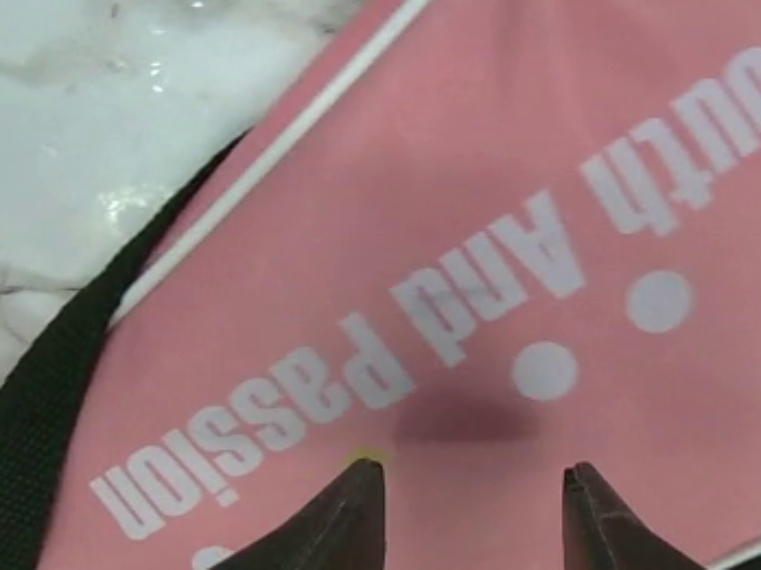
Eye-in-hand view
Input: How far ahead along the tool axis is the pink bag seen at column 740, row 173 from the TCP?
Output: approx. 4.3 centimeters
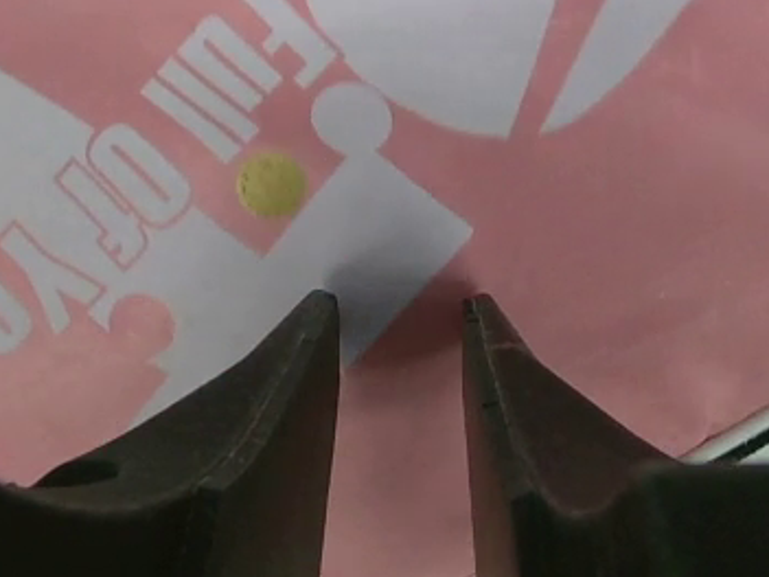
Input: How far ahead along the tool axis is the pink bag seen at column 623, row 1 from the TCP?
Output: approx. 3.7 centimeters
